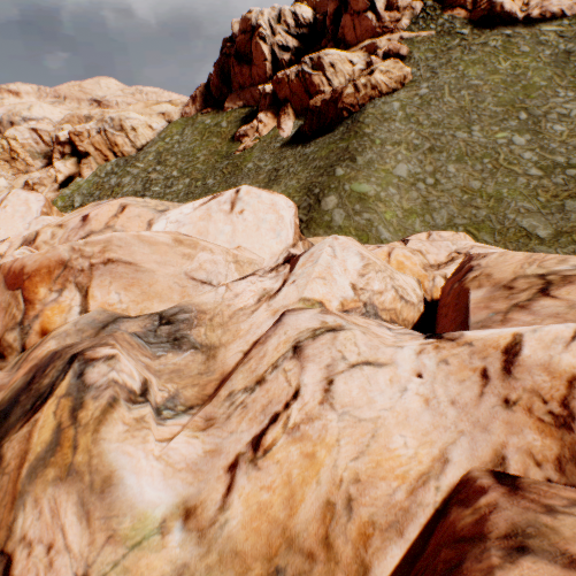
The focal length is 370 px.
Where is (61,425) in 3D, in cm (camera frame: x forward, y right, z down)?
(600, -363, 218)

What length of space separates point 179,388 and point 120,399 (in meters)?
1.52

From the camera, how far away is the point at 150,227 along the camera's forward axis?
1334 centimetres

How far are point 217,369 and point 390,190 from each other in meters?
22.2

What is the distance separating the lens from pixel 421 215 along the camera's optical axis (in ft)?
82.0

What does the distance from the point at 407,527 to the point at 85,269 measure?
28.8 feet

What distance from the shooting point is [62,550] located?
17.3ft

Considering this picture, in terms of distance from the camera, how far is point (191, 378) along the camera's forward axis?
7.93 meters

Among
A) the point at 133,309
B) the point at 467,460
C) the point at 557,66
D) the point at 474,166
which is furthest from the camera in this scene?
the point at 557,66

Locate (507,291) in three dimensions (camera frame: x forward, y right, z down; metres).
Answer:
(8.81, 5.20, 0.05)

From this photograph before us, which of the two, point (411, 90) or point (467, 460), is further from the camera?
point (411, 90)

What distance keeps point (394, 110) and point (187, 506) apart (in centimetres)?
3429

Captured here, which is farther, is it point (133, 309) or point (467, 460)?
point (133, 309)

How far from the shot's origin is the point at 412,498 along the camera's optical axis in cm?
492

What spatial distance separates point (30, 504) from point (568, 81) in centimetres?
4171

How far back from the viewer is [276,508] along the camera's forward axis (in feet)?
17.3

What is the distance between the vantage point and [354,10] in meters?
42.7

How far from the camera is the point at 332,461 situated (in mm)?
5403

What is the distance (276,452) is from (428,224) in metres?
22.1

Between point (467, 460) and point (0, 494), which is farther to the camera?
point (0, 494)

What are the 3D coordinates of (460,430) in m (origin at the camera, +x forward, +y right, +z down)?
(5.40, 2.44, 2.00)

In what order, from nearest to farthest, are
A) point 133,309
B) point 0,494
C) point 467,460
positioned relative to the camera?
point 467,460 < point 0,494 < point 133,309

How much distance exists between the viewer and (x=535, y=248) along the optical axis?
21.3m
